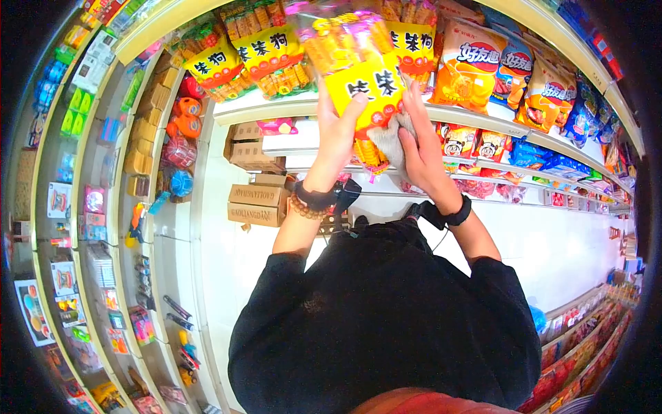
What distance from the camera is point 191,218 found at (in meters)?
1.615

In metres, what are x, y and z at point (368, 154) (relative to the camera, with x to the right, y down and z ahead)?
(0.065, -0.086, 0.315)

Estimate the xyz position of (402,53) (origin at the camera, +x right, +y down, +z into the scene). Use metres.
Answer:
(0.139, -0.286, 0.292)

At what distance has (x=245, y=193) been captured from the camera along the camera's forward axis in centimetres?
131.7

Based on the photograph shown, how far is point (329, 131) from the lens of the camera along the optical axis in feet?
0.928

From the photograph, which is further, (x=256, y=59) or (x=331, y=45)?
(x=256, y=59)

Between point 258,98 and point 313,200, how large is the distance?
311 mm

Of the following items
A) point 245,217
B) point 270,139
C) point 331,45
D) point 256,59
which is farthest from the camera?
point 245,217

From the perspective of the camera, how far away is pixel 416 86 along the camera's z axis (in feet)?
0.868

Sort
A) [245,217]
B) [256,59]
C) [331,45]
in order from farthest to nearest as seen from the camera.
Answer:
[245,217]
[256,59]
[331,45]

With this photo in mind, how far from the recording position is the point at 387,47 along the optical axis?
21.4 cm

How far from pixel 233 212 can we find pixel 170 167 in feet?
2.729

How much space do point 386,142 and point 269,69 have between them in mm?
293

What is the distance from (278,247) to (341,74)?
1.056ft

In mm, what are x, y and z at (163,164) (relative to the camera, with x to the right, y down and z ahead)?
(-1410, -396, 1407)

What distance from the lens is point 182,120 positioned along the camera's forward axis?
4.363 feet

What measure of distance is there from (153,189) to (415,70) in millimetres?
1728

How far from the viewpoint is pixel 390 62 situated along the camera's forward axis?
225mm

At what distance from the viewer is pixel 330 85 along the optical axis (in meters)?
0.240

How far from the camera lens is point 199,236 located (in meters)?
1.720

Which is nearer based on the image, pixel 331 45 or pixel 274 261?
pixel 331 45

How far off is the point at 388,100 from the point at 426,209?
0.726 feet
